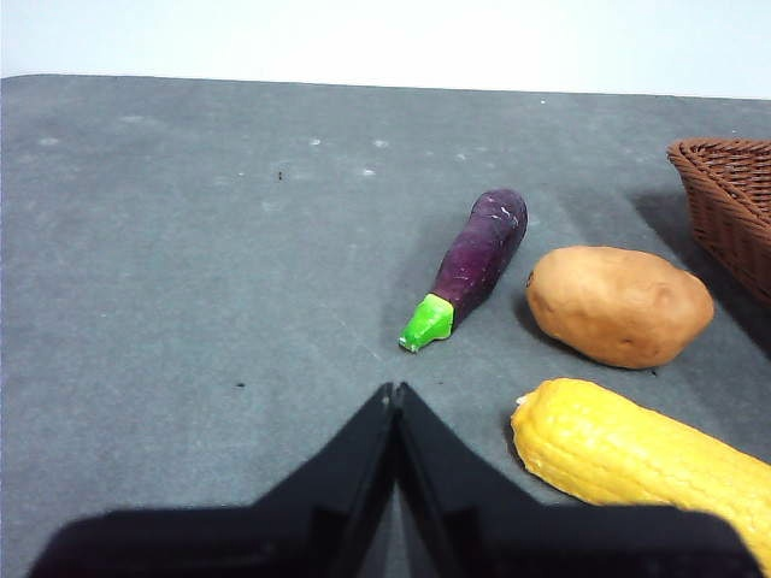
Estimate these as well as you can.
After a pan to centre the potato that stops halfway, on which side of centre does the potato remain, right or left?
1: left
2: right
2
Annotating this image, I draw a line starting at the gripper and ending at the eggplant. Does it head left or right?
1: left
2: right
2
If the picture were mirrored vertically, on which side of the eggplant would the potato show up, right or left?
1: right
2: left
1
